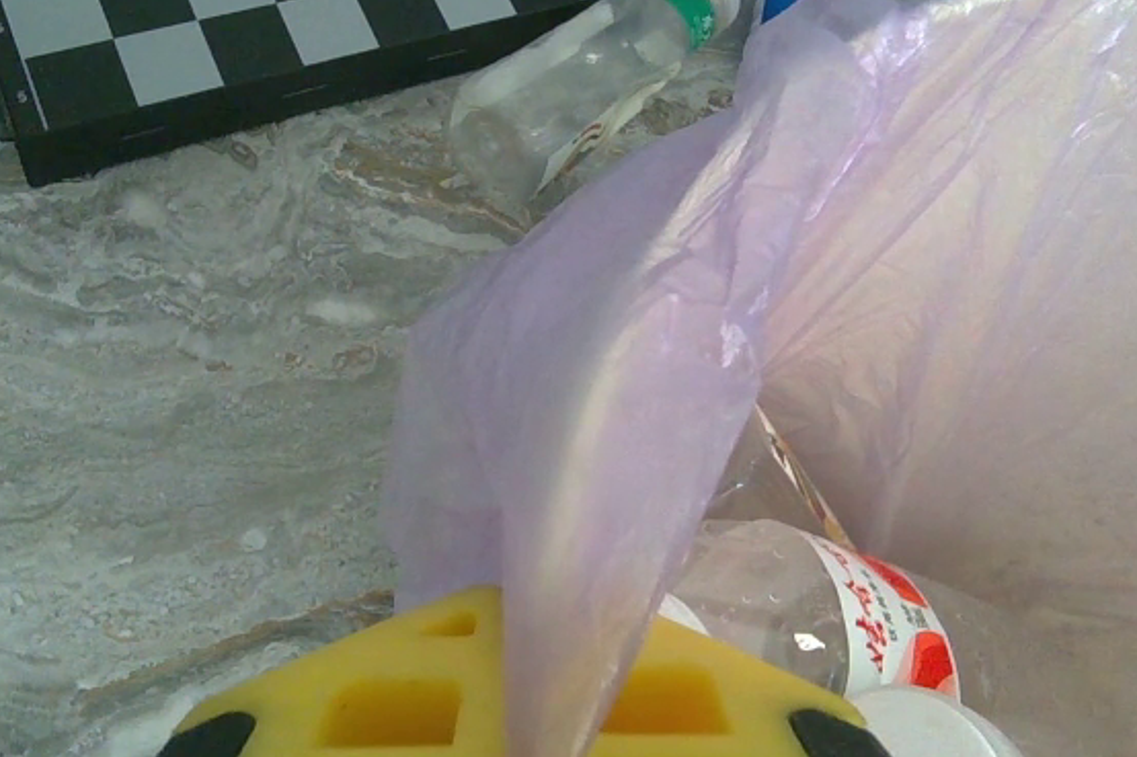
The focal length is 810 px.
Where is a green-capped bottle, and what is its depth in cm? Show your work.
Pixel: (590, 76)
Opposite edges: (558, 28), (631, 117)
Size in the image = √((631 − 558)² + (117 − 28)²) = 115 px
Real size ≈ 6.4 cm
Distance = focal length × real size ÷ size in the image = 810 × 6.4 ÷ 115 = 45.1 cm
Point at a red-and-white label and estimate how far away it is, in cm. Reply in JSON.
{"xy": [873, 598], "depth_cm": 20.9}
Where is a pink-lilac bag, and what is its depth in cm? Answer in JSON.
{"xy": [908, 245], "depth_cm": 17.8}
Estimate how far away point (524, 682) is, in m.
0.07
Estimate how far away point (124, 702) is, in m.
0.32
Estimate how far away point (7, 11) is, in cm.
37.3
